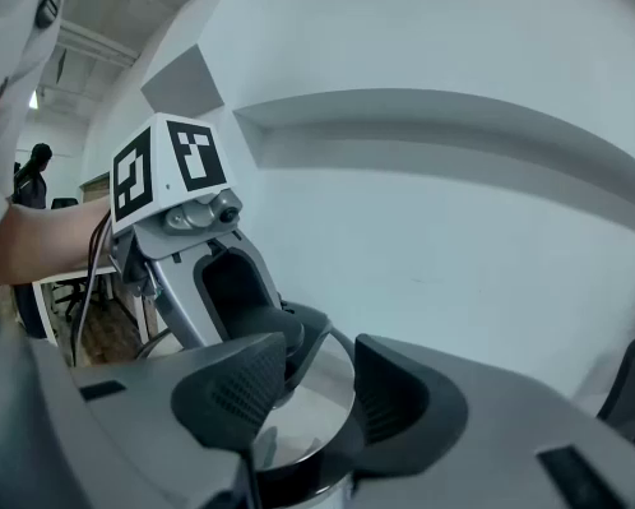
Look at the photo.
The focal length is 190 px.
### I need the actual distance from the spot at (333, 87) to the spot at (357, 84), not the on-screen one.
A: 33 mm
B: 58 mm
B

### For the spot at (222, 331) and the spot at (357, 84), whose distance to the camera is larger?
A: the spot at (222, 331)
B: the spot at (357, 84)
B

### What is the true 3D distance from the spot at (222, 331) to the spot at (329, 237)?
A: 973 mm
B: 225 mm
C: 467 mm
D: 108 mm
C

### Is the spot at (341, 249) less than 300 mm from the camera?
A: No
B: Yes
A

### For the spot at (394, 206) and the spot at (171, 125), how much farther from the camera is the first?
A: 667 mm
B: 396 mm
B

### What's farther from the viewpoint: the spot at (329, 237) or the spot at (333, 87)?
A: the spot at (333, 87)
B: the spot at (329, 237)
B

